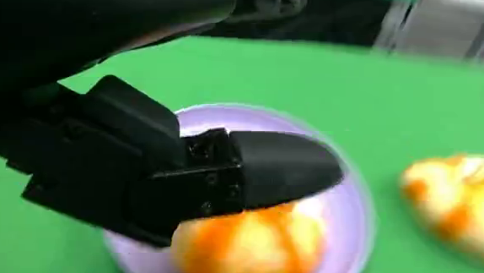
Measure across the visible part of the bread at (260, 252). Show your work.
Physical span ≈ 9.9 cm
Opposite edges: (177, 267), (325, 241)
Apparent span = sqrt((325 - 177)^2 + (267 - 241)^2) = 150 px
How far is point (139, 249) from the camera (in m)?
0.20
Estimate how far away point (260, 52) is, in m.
0.52
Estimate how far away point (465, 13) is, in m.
1.05
